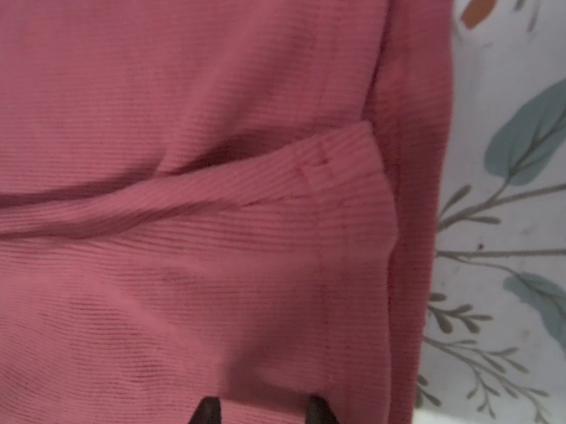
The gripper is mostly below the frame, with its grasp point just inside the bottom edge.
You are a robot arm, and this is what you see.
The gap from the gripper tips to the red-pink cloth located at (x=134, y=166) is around 8.2 centimetres.
